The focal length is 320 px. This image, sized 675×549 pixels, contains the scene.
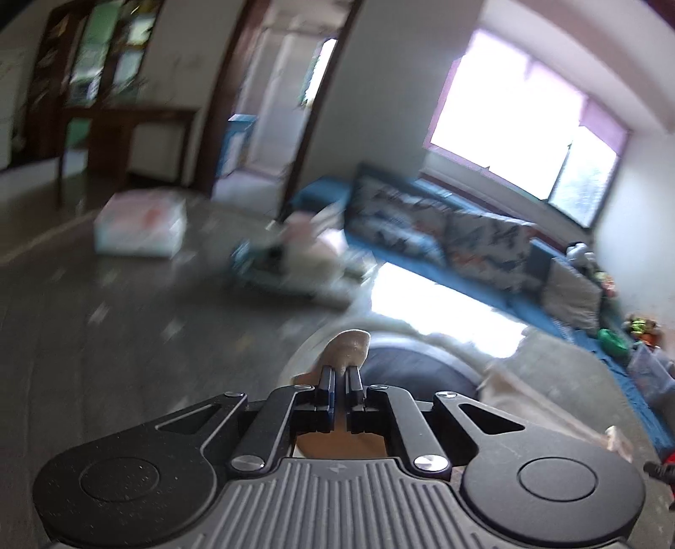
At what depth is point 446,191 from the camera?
7.334ft

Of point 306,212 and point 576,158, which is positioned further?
point 576,158

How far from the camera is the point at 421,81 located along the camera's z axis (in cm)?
171.0

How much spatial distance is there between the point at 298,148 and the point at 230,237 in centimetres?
180.8

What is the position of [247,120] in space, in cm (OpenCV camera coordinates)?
(-97.6, -187.3, 284.3)

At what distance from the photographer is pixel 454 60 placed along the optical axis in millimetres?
1587

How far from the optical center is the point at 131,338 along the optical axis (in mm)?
266

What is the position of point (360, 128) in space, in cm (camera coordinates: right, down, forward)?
(14.0, -115.4, 192.4)

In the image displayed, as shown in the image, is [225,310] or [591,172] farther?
[591,172]

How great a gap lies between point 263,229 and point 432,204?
5.265ft

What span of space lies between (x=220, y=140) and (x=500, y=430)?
2680mm

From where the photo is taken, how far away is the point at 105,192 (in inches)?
79.90

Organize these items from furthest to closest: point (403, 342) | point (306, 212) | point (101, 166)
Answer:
point (101, 166) > point (306, 212) > point (403, 342)

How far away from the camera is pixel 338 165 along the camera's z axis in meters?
2.05

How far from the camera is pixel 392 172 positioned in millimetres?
1987

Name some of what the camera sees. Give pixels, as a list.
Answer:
- cream-coloured fabric garment [350,346]

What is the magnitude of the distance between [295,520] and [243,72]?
2.75 meters

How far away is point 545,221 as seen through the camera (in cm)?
256.2
